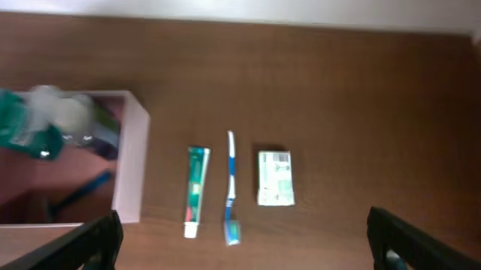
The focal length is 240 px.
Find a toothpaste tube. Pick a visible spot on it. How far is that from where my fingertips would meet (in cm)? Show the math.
Where the fingertips would meet: pixel (237, 223), depth ~ 9.5 cm
Toothpaste tube: pixel (199, 153), depth ~ 42.4 cm
Forward = object depth - fingertip depth = 42.4 - 9.5 = 32.9 cm
Right of the fingertips ~ -6.7 cm
Down from the fingertips ~ -0.2 cm
Total distance = sqrt(forward**2 + right**2 + down**2) = sqrt(32.9**2 + (-6.7)**2 + (-0.2)**2) = 33.6 cm
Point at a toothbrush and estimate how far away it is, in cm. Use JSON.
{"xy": [231, 224], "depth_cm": 38.8}
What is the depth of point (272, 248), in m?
0.386
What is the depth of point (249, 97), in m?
0.468
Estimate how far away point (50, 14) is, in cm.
52.7
